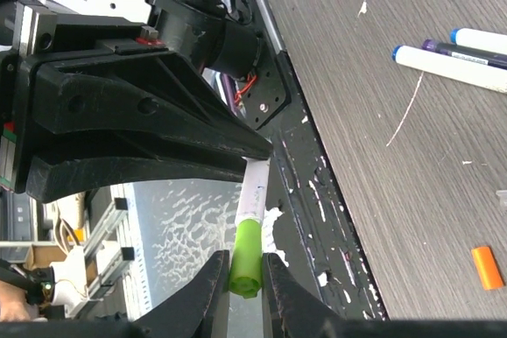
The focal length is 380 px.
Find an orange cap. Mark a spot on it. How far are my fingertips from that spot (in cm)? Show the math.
Where the fingertips would meet: pixel (244, 260), depth ≈ 14.9 cm
Orange cap: pixel (492, 282), depth ≈ 26.5 cm
Forward = object depth − fingertip depth = 26.5 − 14.9 = 11.6 cm
Right of the fingertips ≈ 17.3 cm
Down from the fingertips ≈ 3.0 cm
Distance = √(forward² + right² + down²) = √(11.6² + 17.3² + 3.0²) = 21.0 cm
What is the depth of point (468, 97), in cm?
29.0
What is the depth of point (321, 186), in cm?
40.0
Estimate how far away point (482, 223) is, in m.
0.279
